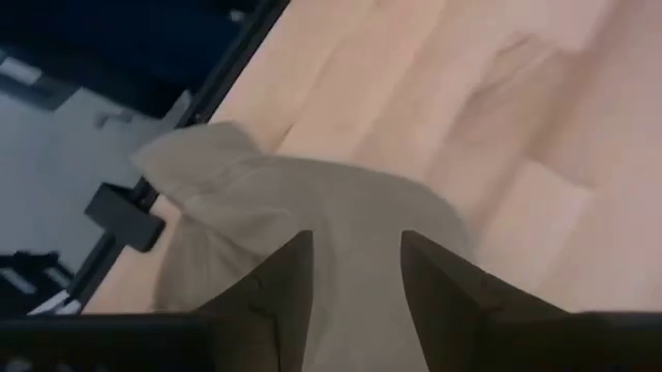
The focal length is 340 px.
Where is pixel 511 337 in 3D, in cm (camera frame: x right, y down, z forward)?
(2.9, 2.4, 5.2)

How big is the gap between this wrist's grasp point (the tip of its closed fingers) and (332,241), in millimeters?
108

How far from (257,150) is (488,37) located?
0.585 feet

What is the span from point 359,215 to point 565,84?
16.0 cm

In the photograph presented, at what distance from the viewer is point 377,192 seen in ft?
0.720

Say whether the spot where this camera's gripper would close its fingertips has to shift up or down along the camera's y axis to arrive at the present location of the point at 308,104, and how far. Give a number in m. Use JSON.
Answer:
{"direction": "up", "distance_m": 0.078}

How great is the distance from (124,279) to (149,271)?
0.066 ft

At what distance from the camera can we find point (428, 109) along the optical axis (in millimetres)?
227

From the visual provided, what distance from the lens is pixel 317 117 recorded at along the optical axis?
23.7 centimetres

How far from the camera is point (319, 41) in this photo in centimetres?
24.6

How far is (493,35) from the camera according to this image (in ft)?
0.751

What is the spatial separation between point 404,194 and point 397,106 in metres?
0.061

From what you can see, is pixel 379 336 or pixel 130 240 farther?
pixel 130 240

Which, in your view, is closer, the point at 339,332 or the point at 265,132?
the point at 339,332

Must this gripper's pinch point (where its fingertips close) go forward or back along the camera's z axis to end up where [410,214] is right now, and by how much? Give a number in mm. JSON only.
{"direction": "forward", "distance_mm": 105}

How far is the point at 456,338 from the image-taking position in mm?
69

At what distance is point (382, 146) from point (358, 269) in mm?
83

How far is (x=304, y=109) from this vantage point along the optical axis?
23.9cm

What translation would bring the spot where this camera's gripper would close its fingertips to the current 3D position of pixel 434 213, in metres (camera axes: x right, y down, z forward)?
(0.057, -0.002, 0.104)

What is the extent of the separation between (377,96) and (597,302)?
18.5 cm

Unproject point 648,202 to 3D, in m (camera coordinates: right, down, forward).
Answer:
(0.192, 0.009, 0.200)

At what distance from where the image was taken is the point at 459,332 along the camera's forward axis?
0.223 ft

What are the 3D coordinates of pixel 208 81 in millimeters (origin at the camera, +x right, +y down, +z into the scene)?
(-91, -80, 251)

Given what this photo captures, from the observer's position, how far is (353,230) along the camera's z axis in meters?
0.216

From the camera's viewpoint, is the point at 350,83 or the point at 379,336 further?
the point at 350,83
